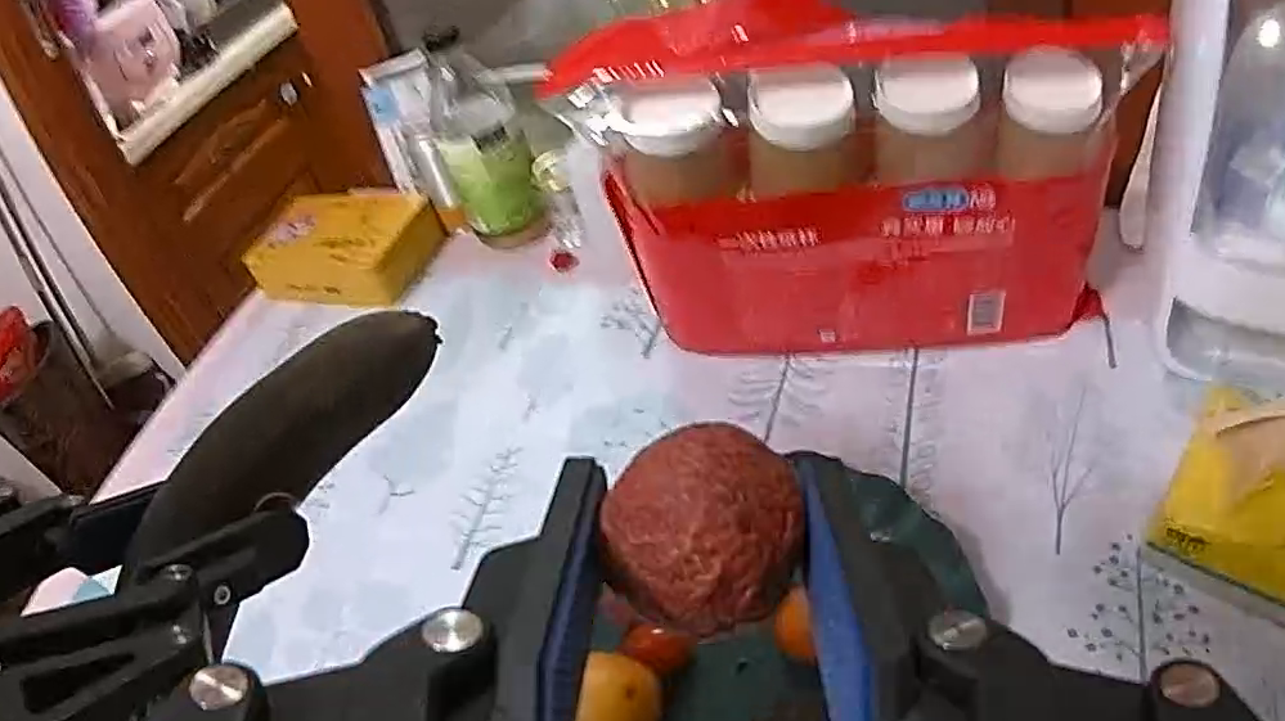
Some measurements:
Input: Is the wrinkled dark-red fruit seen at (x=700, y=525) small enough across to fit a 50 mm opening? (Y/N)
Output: Y
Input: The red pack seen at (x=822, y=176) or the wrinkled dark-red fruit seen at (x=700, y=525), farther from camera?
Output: Between the red pack seen at (x=822, y=176) and the wrinkled dark-red fruit seen at (x=700, y=525), the one lying at greater depth is the red pack.
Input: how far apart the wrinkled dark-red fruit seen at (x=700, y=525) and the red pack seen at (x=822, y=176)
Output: The distance of the wrinkled dark-red fruit seen at (x=700, y=525) from the red pack seen at (x=822, y=176) is about 12.6 in.
